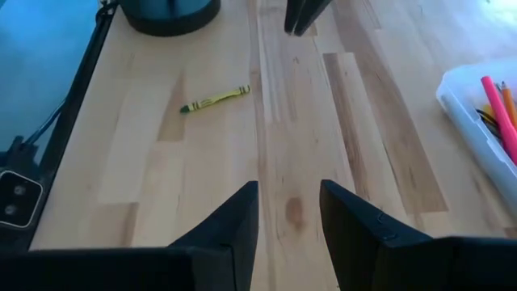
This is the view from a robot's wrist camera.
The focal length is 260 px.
Suppose a hand passes sideways just in front of the lens, blocking the yellow-green crayon near (243, 90) later than the pen near (502, 117). From which side, left or right, did it enter?
A: right
B: left
Answer:
A
Cutting a strip off one side of this photo to lose the pen near (502, 117) but keep the yellow-green crayon near (243, 90), which side should I cut, left or right?
A: right
B: left
Answer:
A
